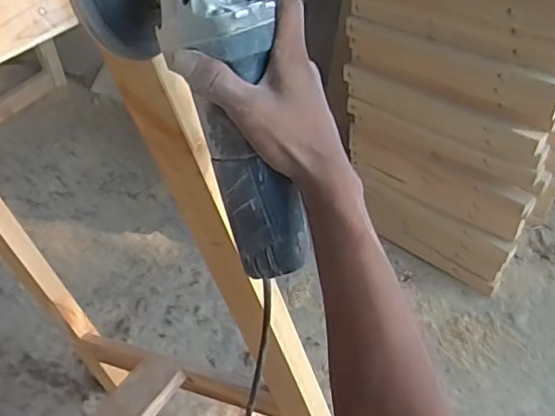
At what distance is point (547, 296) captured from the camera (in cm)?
123.0

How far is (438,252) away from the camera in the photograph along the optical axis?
1306mm

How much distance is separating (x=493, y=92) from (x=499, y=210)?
25.4cm

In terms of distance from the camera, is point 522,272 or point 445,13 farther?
point 522,272

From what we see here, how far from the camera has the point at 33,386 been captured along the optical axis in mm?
1110

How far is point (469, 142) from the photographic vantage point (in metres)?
1.092

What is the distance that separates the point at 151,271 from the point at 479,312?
791 millimetres

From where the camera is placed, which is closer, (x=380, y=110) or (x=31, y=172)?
(x=380, y=110)

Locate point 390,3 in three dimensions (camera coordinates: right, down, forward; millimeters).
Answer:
(212, -369, 1067)

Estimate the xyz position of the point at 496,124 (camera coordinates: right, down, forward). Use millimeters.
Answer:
(408, -147, 1030)

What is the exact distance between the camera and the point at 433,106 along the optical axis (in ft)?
3.680

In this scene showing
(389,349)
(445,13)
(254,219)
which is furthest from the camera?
(445,13)

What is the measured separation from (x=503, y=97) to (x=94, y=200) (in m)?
1.119

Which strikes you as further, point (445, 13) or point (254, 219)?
point (445, 13)

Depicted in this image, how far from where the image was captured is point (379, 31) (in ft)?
3.655

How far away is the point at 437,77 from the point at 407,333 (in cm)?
80.3

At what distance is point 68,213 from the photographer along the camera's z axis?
1555 mm

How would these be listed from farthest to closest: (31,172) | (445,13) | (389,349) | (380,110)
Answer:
(31,172) → (380,110) → (445,13) → (389,349)

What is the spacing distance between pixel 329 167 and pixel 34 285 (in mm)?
711

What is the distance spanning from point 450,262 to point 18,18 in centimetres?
111.2

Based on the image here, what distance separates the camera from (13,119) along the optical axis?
1906 mm

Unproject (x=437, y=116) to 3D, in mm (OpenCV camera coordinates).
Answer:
(324, -176, 1125)

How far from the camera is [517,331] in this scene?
1174 mm
